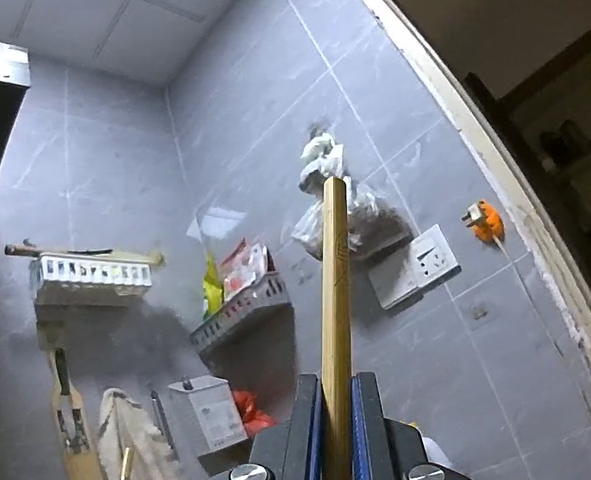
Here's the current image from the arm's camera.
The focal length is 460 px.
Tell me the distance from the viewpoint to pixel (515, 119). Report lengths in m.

Approx. 1.931 m.

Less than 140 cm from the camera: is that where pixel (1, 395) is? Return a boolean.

True

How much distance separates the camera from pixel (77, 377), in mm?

Approx. 821 mm.

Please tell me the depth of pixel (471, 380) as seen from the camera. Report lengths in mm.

Approx. 704 mm.

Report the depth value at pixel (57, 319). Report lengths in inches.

Approx. 34.0 in.

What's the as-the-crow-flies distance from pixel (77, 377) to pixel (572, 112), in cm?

Approx. 211.4 cm.

